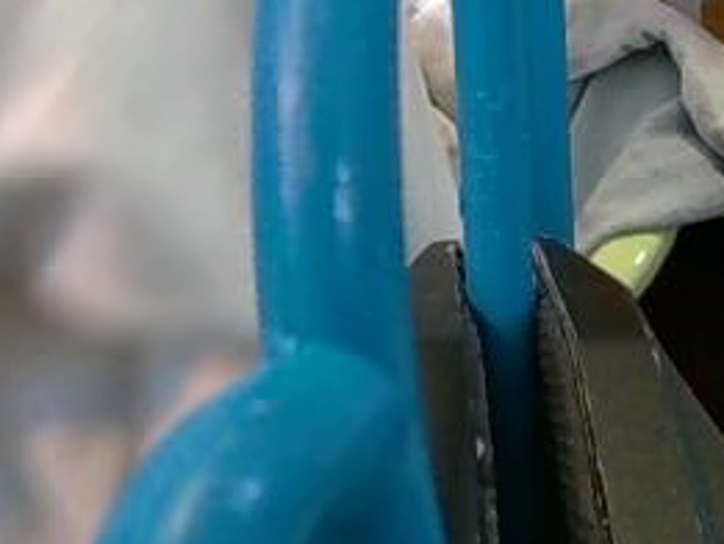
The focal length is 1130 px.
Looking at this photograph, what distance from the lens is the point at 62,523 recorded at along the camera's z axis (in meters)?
0.173

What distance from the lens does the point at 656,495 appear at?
0.072m

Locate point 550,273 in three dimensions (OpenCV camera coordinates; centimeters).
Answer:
(1.5, 0.0, 9.2)

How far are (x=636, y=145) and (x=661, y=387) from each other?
24.3 centimetres

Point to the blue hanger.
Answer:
(370, 162)

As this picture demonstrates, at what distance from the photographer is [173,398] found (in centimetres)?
16.6

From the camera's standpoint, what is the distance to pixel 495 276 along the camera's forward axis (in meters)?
0.093

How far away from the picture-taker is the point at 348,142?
5.5 cm

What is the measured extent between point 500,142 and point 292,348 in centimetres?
4.5

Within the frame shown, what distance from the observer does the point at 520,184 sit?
9.5 centimetres

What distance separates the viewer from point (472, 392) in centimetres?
8.0

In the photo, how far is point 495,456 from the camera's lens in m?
0.088

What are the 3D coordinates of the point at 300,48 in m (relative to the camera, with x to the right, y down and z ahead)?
(-0.003, -0.011, 0.056)
